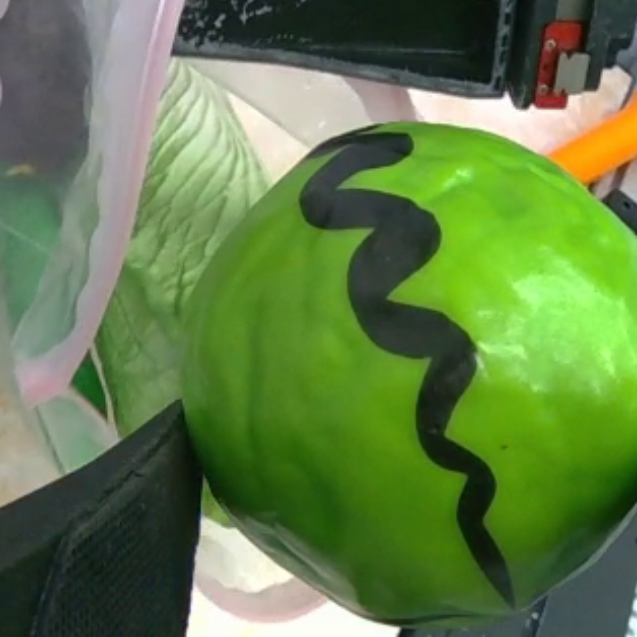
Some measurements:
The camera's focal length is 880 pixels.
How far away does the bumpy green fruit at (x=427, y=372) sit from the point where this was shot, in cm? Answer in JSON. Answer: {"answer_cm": 10.9}
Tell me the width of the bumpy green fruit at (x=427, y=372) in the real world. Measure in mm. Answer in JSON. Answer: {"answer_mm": 67}
